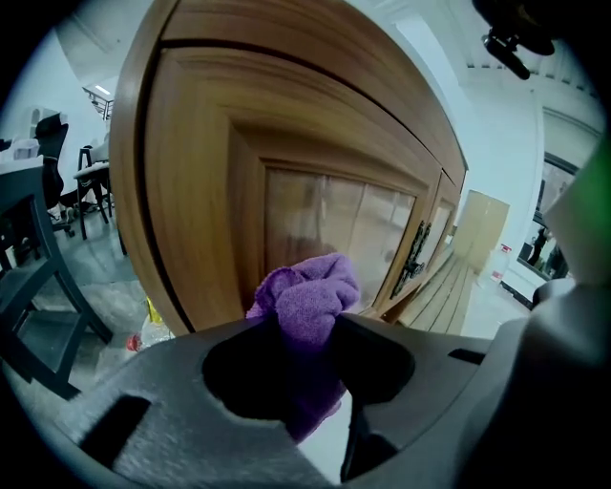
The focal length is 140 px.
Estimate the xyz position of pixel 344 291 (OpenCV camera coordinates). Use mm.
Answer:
(26, 33, 92)

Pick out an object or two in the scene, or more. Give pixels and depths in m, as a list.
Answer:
- cloth (308, 300): 0.080 m

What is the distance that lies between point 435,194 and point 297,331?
234mm

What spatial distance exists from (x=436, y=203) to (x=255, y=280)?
0.257m

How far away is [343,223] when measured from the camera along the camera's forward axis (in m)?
0.101

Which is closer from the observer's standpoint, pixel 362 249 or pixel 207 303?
pixel 207 303

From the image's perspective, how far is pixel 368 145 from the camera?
0.241ft

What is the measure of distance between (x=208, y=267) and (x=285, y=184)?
55 millimetres

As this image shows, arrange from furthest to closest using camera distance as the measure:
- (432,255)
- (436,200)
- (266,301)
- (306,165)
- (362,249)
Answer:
(432,255)
(436,200)
(362,249)
(266,301)
(306,165)

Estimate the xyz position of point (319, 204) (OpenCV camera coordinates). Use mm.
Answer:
(9, -22, 84)

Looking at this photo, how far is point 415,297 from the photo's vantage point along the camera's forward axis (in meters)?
0.687

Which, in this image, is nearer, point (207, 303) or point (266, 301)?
point (207, 303)

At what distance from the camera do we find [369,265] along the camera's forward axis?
14.7 cm

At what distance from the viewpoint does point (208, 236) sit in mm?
56

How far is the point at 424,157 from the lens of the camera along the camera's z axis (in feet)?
0.350

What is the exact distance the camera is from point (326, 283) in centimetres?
8.9

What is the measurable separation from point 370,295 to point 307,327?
0.148 m

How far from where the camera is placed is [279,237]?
0.263ft
